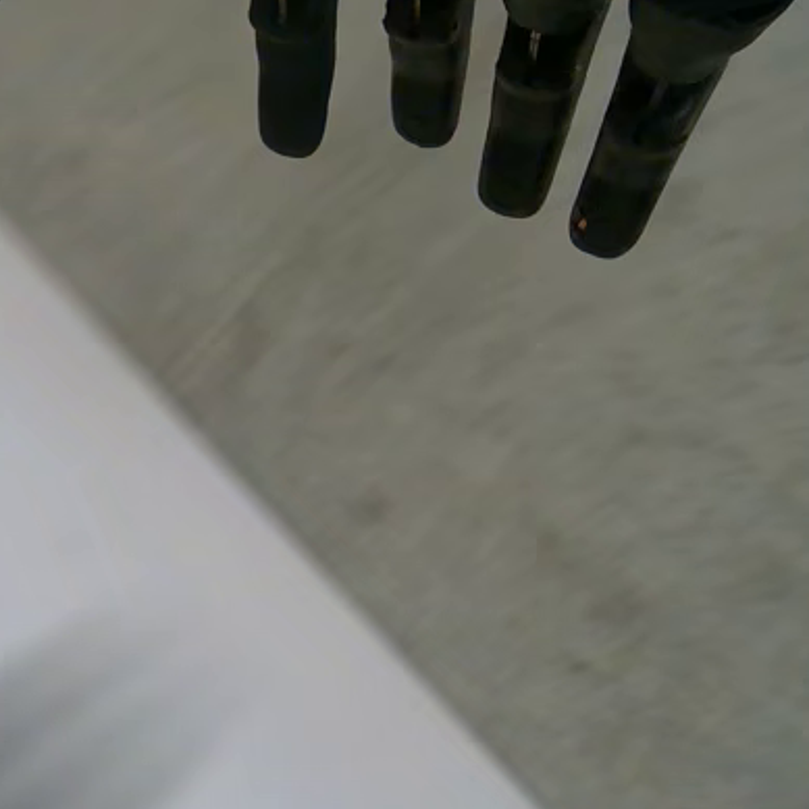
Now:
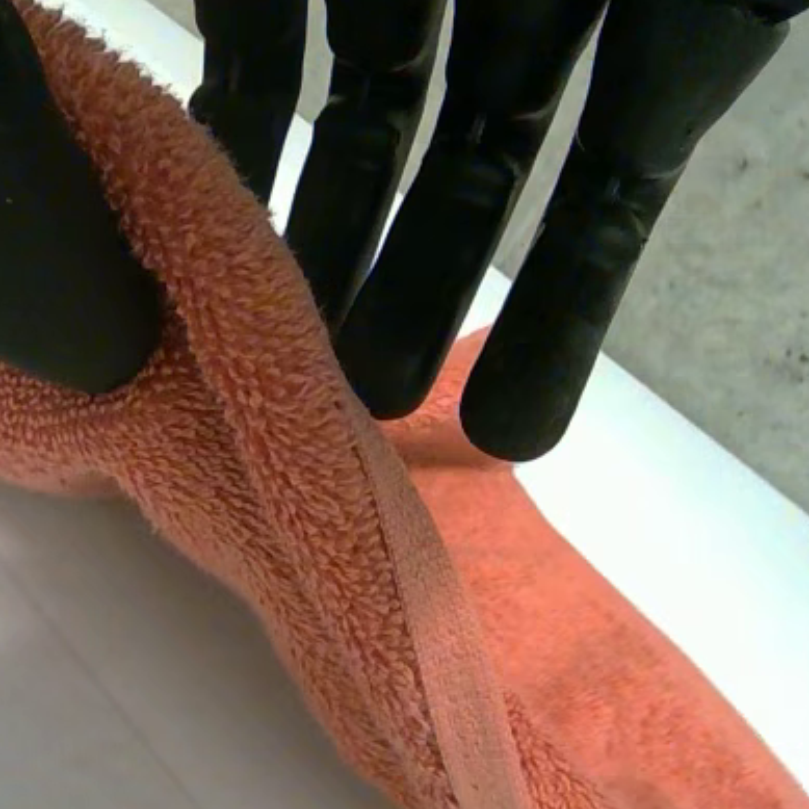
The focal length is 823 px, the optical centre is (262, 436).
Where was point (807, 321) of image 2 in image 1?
[380, 475]
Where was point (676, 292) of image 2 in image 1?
[292, 437]
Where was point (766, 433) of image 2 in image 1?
[348, 561]
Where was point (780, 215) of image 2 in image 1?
[366, 389]
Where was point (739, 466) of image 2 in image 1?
[324, 587]
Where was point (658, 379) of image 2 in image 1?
[274, 507]
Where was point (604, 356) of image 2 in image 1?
[230, 484]
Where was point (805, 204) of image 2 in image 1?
[382, 384]
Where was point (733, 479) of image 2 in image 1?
[312, 599]
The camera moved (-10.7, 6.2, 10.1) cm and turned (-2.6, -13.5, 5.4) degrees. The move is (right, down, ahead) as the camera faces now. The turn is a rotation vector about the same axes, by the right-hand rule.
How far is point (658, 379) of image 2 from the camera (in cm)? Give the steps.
Match in image 1: (274, 507)
Lens distortion: small
Corrected for the turn = (274, 507) rotated by (2.6, 13.5, -5.4) degrees = (477, 460)
Disparity in x = 477 - 658 = -181 px
Pixels from centre = 477 - 262 = 215 px
Depth = (focal length * move right - pixels from centre * move ahead) / disparity = (823 * (-10.7) - 215 * 10.1) / (-181) = (-8806.1 - 2171.5) / (-181) = -10977.6 / (-181) = 60.6 cm
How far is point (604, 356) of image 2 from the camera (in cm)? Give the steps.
Match in image 1: (230, 484)
Lens distortion: small
Corrected for the turn = (230, 484) rotated by (2.6, 13.5, -5.4) degrees = (429, 441)
Disparity in x = 429 - 604 = -175 px
Pixels from centre = 429 - 262 = 167 px
Depth = (focal length * move right - pixels from centre * move ahead) / disparity = (823 * (-10.7) - 167 * 10.1) / (-175) = (-8806.1 - 1686.7) / (-175) = -10492.8 / (-175) = 60.0 cm
